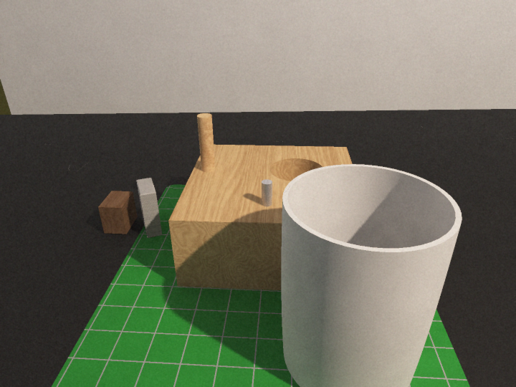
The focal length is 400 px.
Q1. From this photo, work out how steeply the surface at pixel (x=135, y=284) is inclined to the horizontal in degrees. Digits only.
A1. 0

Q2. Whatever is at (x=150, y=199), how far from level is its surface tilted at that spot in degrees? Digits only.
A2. 90

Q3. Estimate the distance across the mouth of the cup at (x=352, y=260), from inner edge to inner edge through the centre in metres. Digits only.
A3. 0.092

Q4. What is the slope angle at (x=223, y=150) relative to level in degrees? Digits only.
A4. 0

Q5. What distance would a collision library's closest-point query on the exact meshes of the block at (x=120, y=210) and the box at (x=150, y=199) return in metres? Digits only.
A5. 0.009

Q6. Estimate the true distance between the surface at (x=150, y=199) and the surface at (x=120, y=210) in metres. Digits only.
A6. 0.036

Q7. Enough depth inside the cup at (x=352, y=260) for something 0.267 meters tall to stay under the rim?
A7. No.

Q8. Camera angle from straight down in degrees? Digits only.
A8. 61

